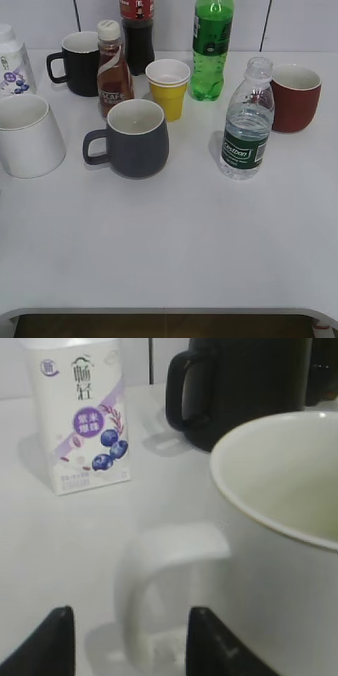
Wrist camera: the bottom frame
How far across, left or right, is the white mug at (x=307, y=548) from the jaws?
Answer: right: 0.043 m
Can you tell how far the white mug at (x=307, y=548) is from the camera?
Answer: around 0.101 m
